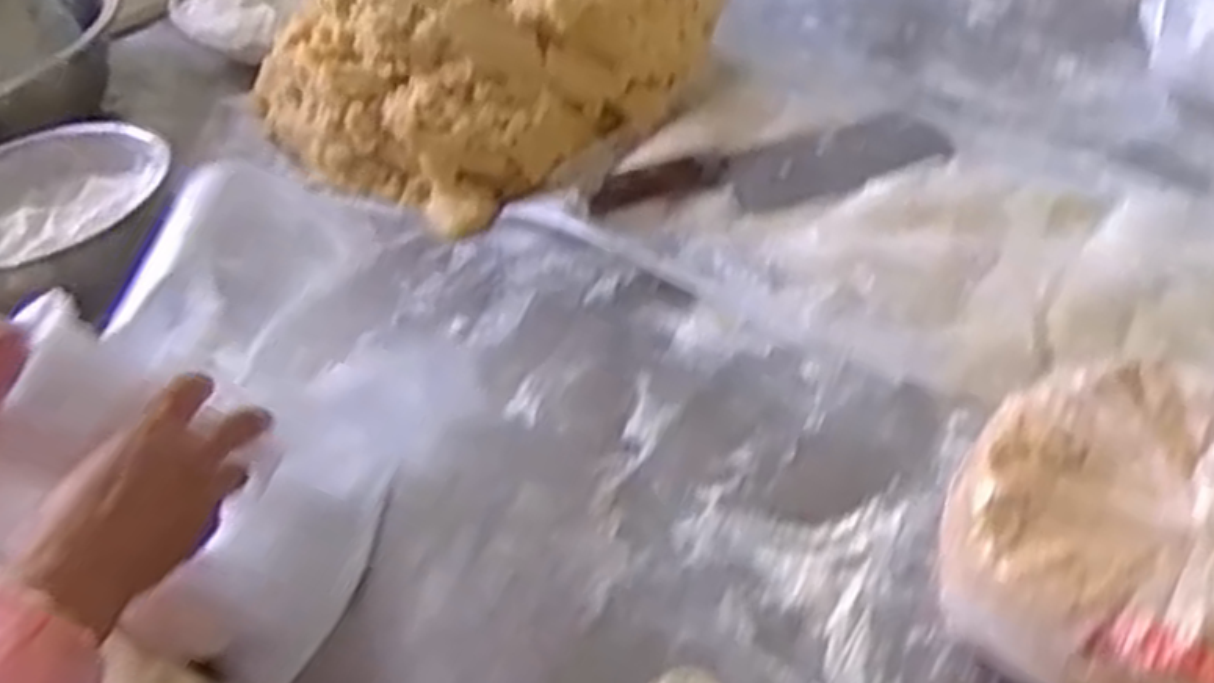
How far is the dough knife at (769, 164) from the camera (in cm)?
89.2
